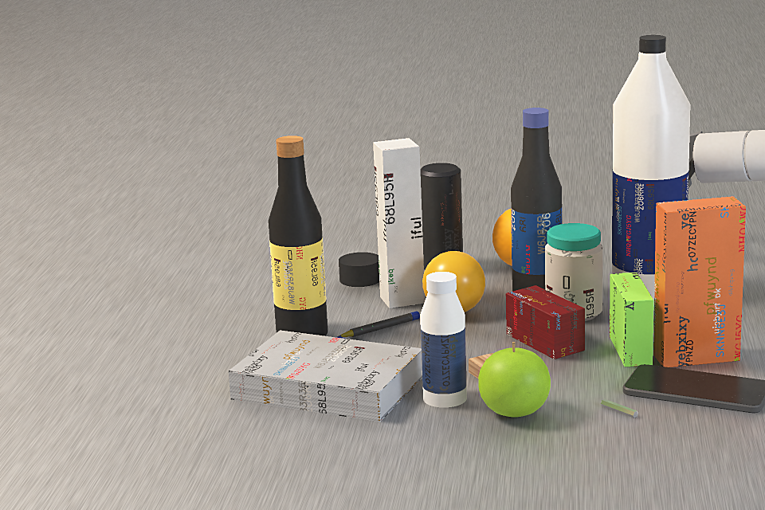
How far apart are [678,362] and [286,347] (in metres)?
0.419

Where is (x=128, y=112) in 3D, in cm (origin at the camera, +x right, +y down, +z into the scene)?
(-47.3, -26.5, 281.9)

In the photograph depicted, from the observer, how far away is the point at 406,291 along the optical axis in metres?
1.810

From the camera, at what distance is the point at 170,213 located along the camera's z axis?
220.9cm

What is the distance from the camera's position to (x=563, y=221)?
2.099 meters

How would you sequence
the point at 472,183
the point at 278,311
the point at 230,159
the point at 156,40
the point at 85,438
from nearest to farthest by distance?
the point at 85,438 → the point at 278,311 → the point at 472,183 → the point at 230,159 → the point at 156,40

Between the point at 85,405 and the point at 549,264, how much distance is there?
54.4cm

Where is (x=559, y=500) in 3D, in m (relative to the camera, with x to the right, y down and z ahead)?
(0.158, 0.219, 1.348)

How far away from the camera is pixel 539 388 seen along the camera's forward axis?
148.5 centimetres

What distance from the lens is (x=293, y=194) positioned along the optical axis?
5.503 feet

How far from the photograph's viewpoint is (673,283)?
1581 millimetres

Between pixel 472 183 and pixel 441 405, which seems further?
pixel 472 183

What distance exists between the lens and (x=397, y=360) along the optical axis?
157.9 centimetres

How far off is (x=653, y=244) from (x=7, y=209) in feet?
3.321

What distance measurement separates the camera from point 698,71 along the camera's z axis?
9.657ft

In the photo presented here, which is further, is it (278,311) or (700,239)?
(278,311)

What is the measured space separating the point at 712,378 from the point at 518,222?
12.80 inches
